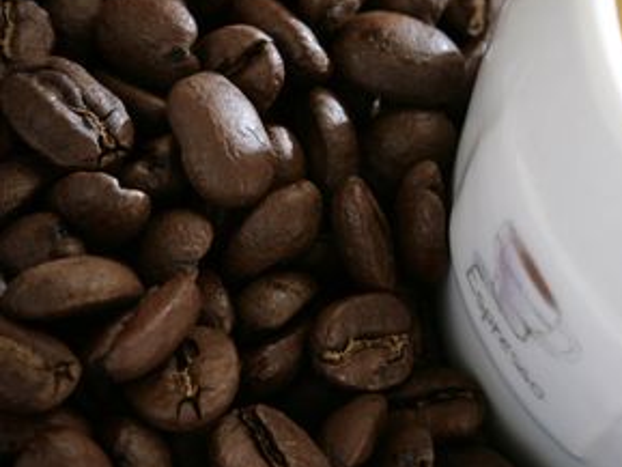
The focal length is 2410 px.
Looking at the glossy coffee bean at (220, 140), how wide is it in m? Just the number.
0.007

For this image, determine the depth of the glossy coffee bean at (220, 140). Measure in m. Just the number.
0.188

How long is the glossy coffee bean at (220, 140) in actual size in m? Just the number.
0.011

